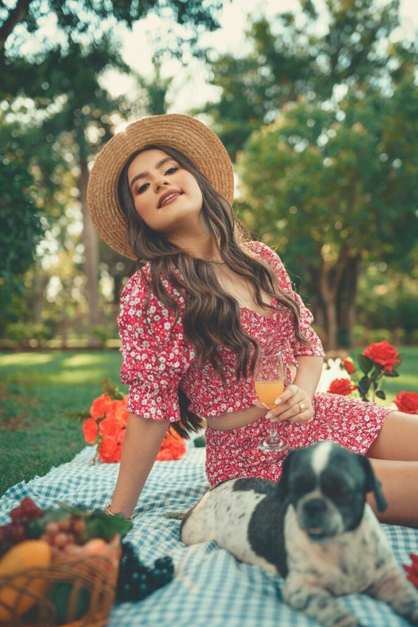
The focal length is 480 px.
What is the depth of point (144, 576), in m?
1.610
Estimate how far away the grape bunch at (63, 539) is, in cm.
140.2
